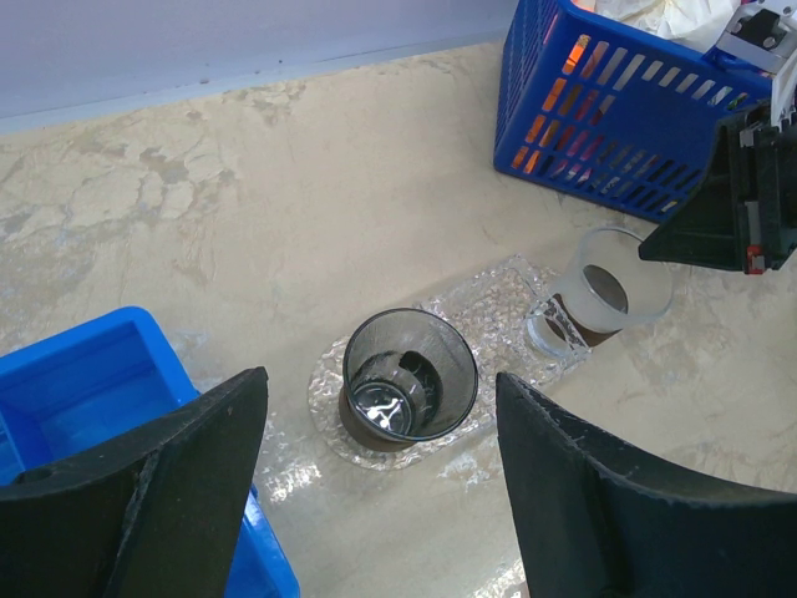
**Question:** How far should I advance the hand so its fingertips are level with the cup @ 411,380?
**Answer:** 4.4 in

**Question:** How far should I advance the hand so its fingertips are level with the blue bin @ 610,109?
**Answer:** 13.3 in

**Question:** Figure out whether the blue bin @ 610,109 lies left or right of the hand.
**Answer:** right

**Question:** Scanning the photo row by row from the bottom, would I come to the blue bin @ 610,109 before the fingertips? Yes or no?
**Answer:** no

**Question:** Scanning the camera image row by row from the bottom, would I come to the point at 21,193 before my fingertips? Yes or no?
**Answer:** no

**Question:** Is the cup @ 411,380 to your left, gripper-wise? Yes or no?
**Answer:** no

